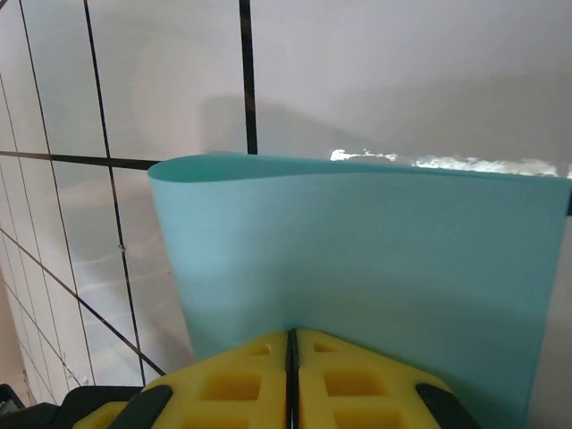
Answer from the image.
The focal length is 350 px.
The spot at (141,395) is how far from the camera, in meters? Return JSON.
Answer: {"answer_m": 0.061}
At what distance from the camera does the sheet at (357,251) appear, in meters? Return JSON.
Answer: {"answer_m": 0.074}
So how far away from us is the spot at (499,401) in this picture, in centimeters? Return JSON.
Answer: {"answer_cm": 6.2}
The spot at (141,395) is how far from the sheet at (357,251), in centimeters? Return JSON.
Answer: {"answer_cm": 4.8}
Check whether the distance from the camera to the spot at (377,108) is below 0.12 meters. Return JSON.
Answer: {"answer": true}
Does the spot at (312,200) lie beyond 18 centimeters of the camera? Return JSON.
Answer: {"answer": false}
